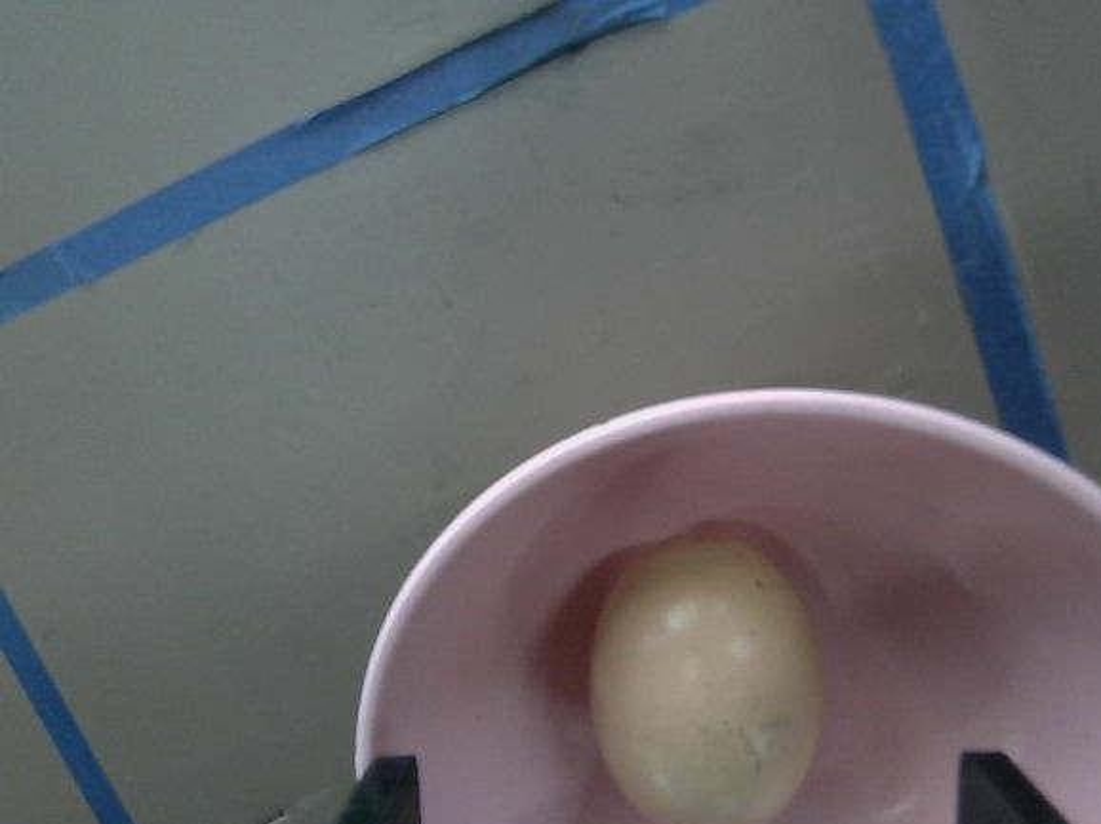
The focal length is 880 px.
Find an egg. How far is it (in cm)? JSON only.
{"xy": [705, 689], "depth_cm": 15.5}
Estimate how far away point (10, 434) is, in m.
0.20
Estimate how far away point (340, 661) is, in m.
0.20
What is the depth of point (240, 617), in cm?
20.6
